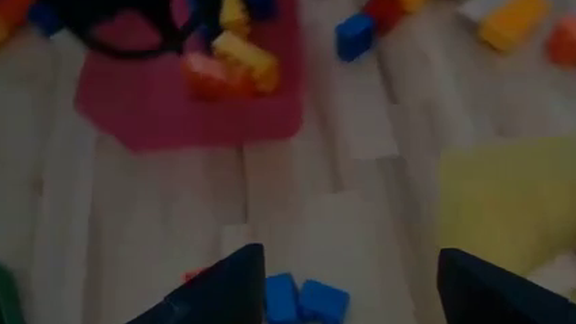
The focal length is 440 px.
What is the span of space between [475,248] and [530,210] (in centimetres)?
5.7

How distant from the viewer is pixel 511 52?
1.370 feet

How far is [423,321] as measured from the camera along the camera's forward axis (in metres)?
0.30

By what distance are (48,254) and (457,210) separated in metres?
0.34

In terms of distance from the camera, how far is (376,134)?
389 mm

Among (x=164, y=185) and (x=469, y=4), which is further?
(x=469, y=4)

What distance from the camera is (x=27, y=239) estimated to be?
381mm

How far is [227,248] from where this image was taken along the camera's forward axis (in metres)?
0.34

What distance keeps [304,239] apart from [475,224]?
135 mm

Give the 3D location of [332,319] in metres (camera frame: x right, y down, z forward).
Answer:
(0.030, 0.106, 0.288)

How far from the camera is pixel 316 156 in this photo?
1.265ft

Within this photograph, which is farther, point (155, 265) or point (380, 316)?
point (155, 265)

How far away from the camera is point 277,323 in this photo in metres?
0.29

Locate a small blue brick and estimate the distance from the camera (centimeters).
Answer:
(304,301), 29.2 centimeters

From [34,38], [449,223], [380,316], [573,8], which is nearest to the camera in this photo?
[380,316]

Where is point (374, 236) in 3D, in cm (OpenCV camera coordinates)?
(6.9, 5.9, 34.2)

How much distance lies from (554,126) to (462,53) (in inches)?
4.35

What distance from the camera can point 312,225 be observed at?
1.159ft
